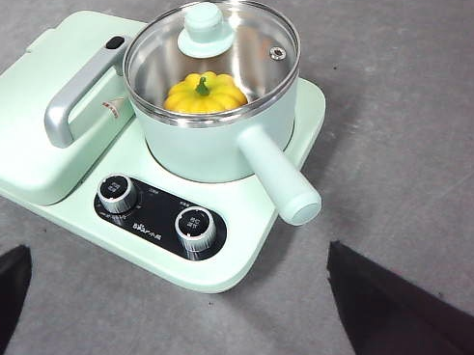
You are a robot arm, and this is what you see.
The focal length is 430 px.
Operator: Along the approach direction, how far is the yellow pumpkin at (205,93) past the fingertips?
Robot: 0.285m
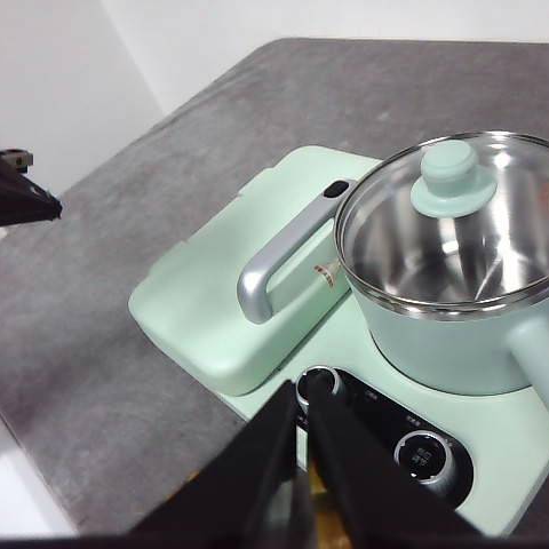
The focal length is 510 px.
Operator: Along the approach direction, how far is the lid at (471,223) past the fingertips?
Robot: 0.179m
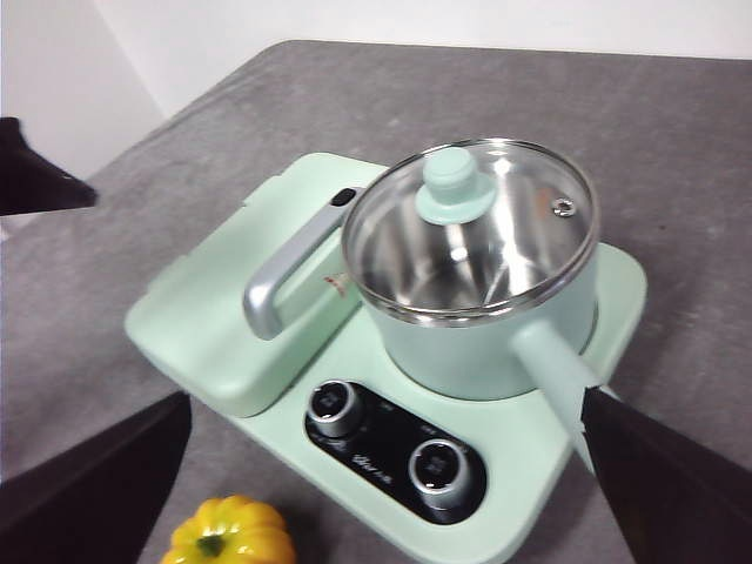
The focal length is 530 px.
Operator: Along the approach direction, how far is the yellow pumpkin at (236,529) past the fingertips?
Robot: 0.149m
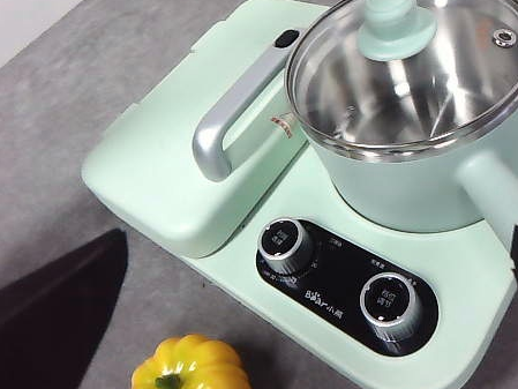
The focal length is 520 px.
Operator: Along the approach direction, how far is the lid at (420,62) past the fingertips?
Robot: 0.188m
